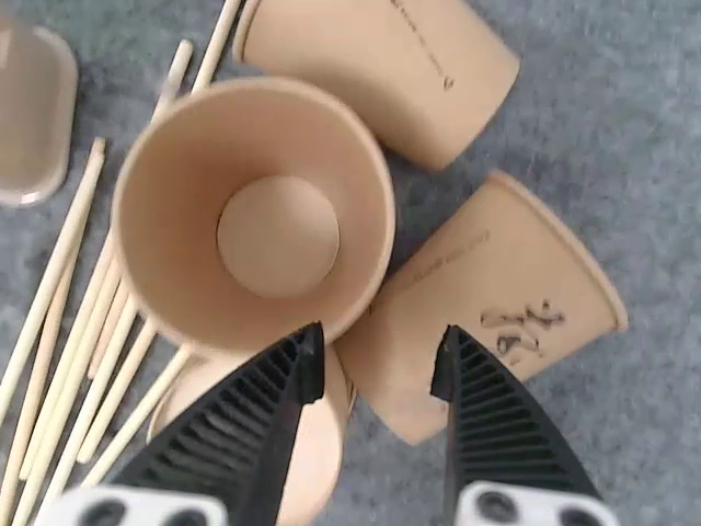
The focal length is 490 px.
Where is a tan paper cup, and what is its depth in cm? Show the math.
Location: (505, 273)
Opposite edges: (410, 259), (528, 377)
Span in pixels = sqrt((528 - 410)^2 + (377 - 259)^2) = 167 px
True span: about 5.9 cm
Distance = focal length * true span / span in pixels = 490 * 5.9 / 167 = 17.3 cm
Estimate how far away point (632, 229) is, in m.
0.23
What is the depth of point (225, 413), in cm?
9.6
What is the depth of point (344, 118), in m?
0.14
